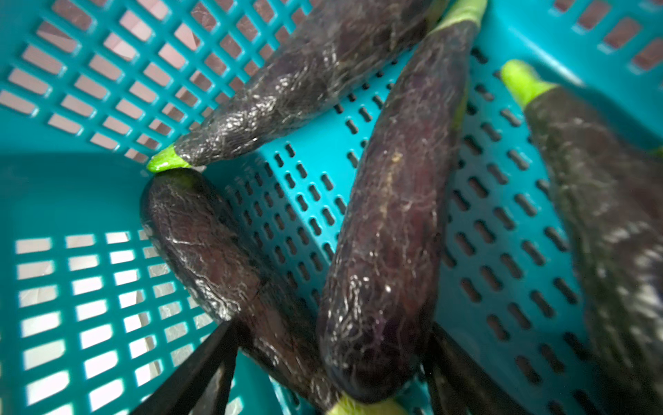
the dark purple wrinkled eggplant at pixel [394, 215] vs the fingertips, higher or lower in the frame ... higher
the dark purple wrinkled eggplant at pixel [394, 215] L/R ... right
